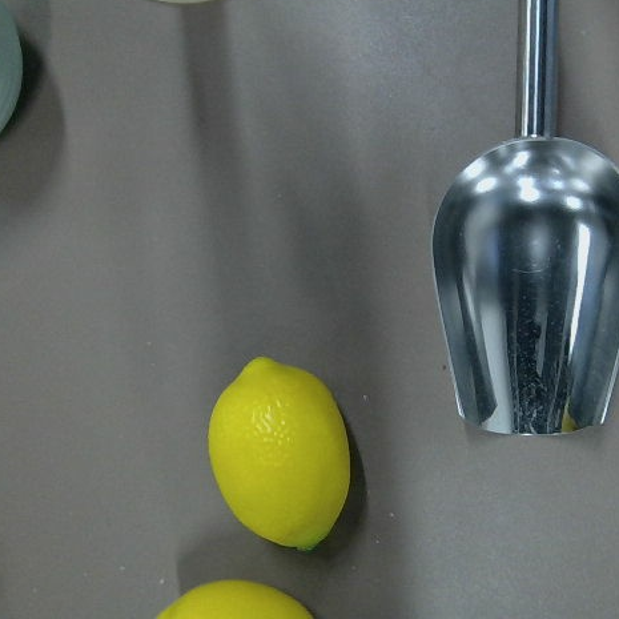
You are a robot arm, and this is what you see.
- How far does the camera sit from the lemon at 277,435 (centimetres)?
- 28 cm
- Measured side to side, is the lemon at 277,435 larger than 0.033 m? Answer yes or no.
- yes
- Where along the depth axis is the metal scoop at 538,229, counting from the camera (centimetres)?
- 28 cm
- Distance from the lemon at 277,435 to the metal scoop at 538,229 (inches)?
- 6 in
